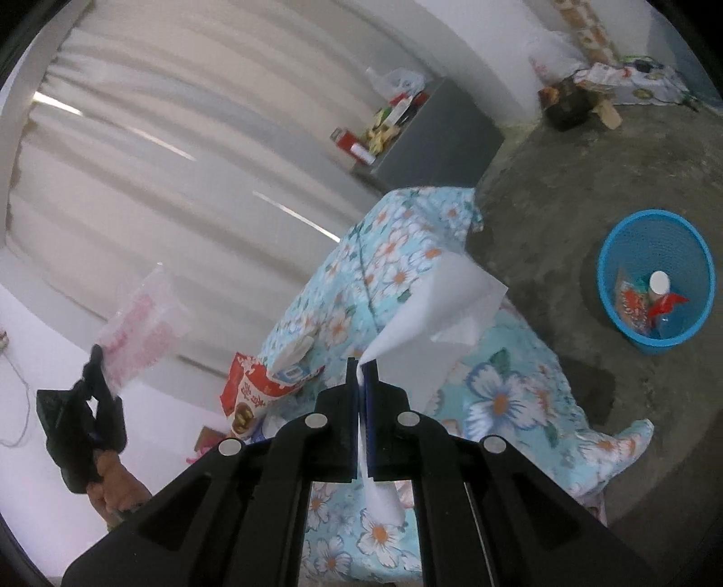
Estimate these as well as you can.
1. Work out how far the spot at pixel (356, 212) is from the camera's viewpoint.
122.1 centimeters.
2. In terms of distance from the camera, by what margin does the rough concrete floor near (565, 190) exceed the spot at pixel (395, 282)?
28.8 centimeters.
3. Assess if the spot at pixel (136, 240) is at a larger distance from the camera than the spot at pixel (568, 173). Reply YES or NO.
YES.
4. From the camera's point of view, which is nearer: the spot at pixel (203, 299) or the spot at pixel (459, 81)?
The spot at pixel (459, 81).
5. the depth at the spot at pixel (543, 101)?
72.5 centimeters.
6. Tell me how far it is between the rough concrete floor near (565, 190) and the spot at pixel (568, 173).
7.8 centimeters.
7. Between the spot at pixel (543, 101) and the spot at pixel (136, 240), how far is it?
191.2 centimeters.
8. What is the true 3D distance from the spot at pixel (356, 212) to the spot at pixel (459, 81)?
82.9 centimeters.
